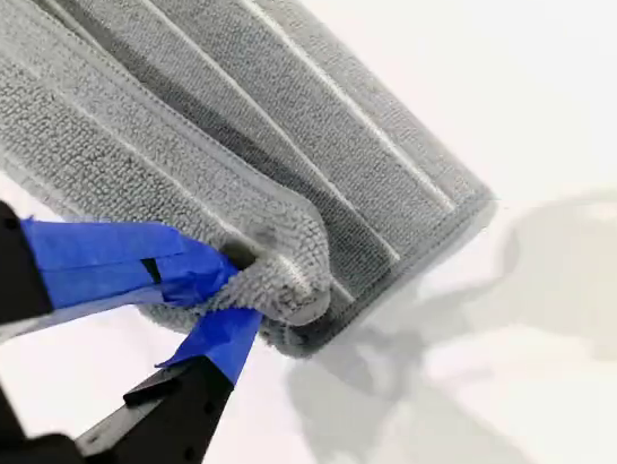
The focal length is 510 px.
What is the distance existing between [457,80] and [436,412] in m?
0.125

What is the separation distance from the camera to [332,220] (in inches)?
7.11

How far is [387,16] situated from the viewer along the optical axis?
17.2cm

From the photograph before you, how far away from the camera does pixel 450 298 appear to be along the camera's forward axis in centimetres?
19.1

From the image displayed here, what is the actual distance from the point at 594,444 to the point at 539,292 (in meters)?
0.060

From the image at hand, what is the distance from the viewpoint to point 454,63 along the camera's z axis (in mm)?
169

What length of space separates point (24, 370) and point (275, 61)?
7.39 inches

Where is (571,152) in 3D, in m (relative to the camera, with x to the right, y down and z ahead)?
(0.083, -0.025, 0.165)

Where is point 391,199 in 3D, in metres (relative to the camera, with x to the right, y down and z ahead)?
(0.029, -0.011, 0.178)

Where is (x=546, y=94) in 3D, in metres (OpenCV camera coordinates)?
(0.074, -0.043, 0.163)

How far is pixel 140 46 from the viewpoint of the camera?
6.75 inches

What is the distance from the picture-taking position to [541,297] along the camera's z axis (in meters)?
0.183

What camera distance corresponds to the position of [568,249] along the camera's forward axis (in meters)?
0.175

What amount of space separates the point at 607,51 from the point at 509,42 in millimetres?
28

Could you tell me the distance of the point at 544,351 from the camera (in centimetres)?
18.8

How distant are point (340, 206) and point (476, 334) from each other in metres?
0.071

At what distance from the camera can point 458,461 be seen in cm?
20.2

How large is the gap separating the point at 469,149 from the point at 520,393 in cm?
9.4
